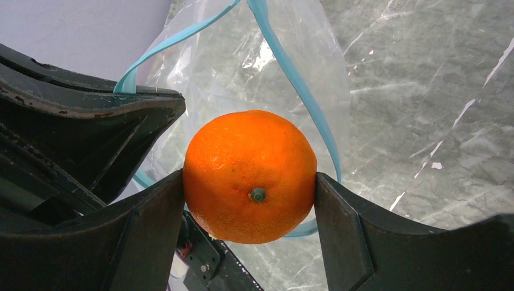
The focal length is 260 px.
[request] How far is the round orange fruit near 250,163 from where the fingertips are? Measure in centimeters. Number only.
[reply] 3.1
